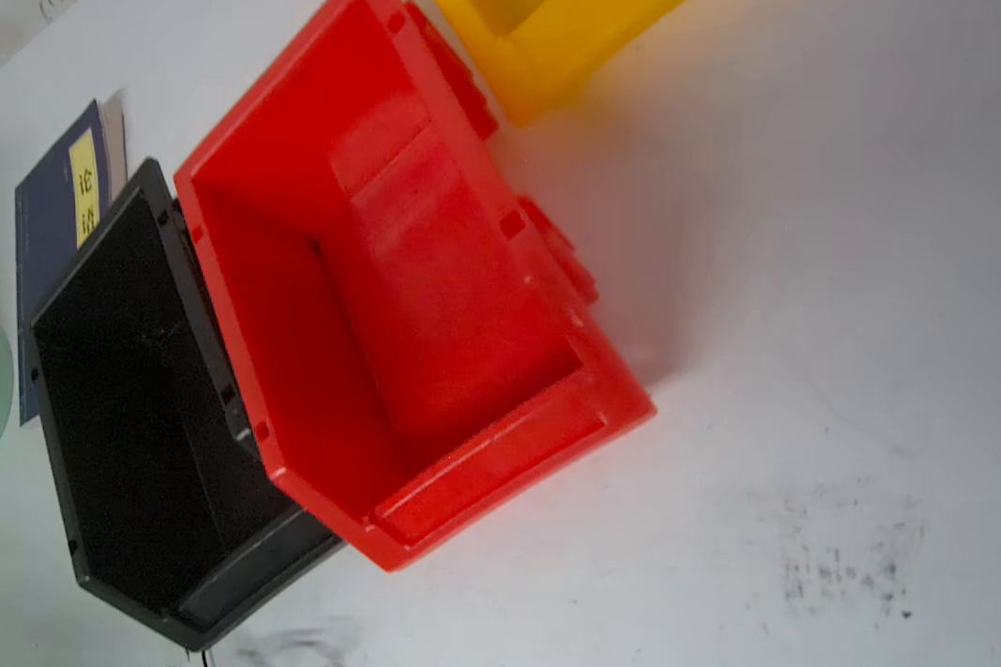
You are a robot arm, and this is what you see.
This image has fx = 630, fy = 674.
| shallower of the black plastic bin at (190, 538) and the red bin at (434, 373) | The red bin. |
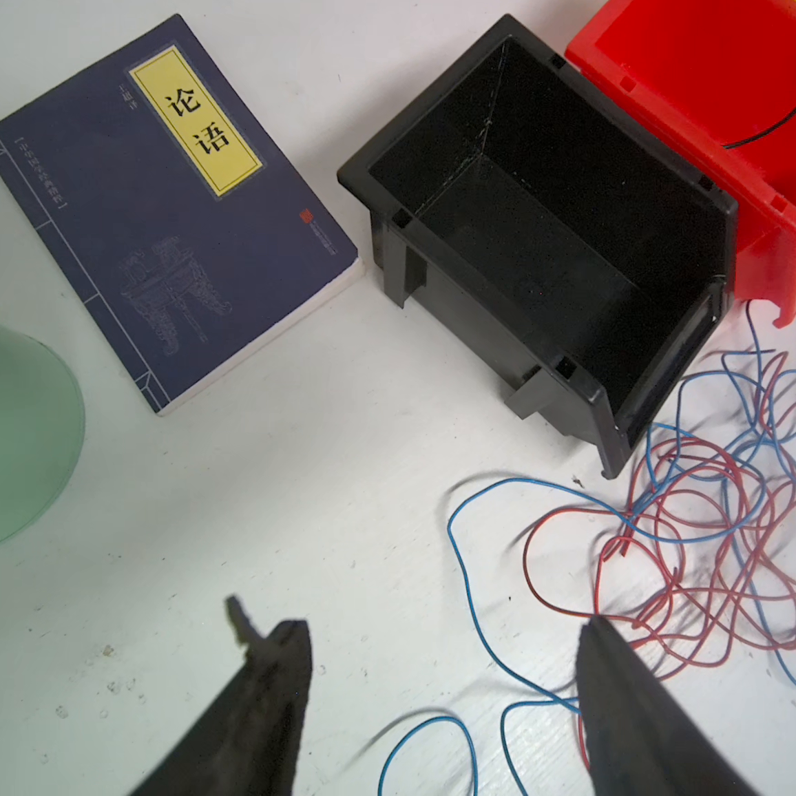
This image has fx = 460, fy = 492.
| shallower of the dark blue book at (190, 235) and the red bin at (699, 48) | The dark blue book. |
